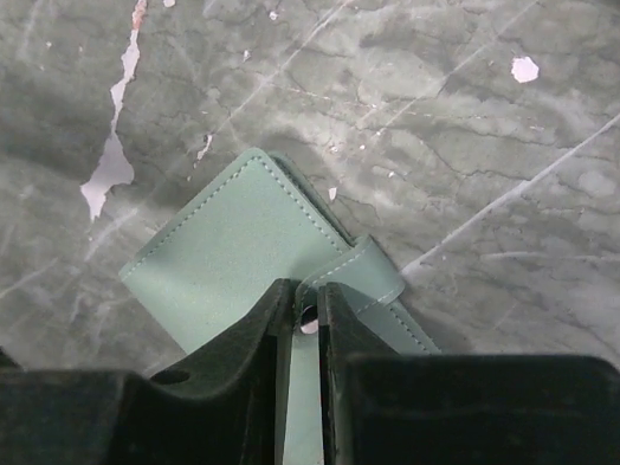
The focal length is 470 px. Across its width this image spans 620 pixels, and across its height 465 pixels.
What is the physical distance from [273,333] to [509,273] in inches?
3.43

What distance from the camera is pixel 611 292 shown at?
0.143 metres

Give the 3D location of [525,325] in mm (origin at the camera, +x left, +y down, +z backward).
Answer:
(-73, 32, -155)

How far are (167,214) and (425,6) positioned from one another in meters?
0.116

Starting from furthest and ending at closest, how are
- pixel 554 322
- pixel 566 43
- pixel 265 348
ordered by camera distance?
pixel 554 322, pixel 566 43, pixel 265 348

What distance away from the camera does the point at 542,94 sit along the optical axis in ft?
0.423

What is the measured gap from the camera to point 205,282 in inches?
6.90

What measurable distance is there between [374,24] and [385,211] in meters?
0.058

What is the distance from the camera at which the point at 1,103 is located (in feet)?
0.607

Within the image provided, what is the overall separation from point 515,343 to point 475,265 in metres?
0.033

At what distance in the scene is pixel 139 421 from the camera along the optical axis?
0.041m

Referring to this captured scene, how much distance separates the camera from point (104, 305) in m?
0.209

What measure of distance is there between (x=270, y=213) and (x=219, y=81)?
0.047 m

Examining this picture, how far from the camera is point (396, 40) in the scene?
13.5 cm

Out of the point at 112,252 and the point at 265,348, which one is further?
the point at 112,252

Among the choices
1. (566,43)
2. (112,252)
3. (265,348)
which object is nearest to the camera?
(265,348)

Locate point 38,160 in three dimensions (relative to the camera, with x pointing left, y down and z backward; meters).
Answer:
(0.109, -0.029, -0.190)

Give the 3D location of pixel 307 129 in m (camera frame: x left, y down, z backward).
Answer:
(0.001, -0.034, -0.153)

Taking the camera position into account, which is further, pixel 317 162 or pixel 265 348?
pixel 317 162

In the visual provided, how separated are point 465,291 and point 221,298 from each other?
0.089 metres

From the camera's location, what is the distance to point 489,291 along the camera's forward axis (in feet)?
0.507

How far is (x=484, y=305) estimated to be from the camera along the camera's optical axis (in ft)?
0.514
